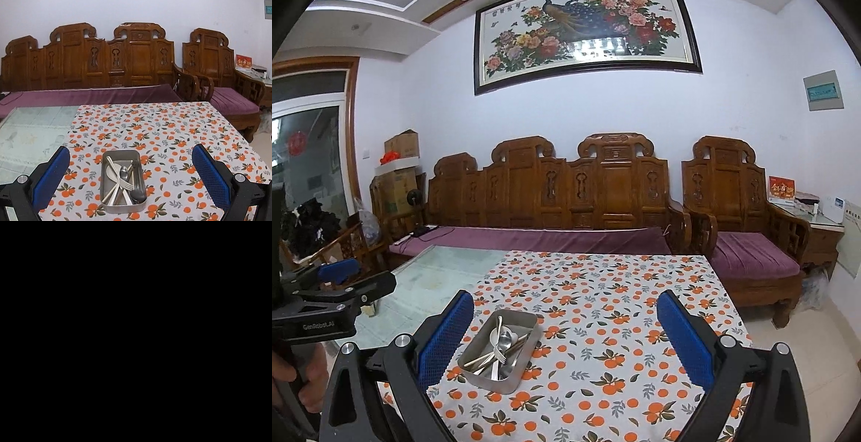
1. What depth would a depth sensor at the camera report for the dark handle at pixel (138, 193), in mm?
It's 378 mm away.
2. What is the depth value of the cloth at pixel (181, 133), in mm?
I'd estimate 673 mm.
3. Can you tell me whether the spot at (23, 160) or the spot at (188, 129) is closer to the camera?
Closer: the spot at (23, 160)
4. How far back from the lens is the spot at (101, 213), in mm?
Maybe 341 mm.
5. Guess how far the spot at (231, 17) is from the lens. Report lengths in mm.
1332 mm or so.
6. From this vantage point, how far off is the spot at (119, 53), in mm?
It's about 1439 mm away.
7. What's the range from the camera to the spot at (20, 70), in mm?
Depth: 1374 mm.
